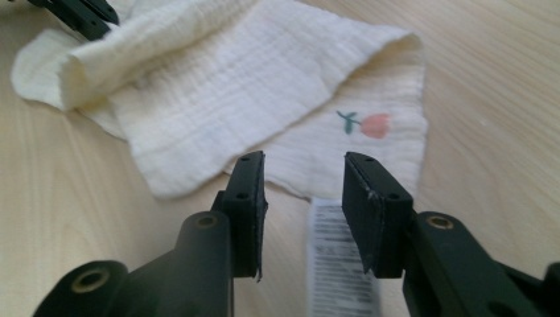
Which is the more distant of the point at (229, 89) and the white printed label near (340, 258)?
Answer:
The point at (229, 89)
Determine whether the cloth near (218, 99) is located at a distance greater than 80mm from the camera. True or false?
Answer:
True
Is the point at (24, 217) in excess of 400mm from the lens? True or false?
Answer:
False
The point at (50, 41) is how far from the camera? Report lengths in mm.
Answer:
240mm
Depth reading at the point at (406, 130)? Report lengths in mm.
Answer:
150mm
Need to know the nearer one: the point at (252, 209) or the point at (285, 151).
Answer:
The point at (252, 209)
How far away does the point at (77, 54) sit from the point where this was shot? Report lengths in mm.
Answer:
168mm
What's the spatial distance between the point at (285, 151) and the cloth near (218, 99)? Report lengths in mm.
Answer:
58mm
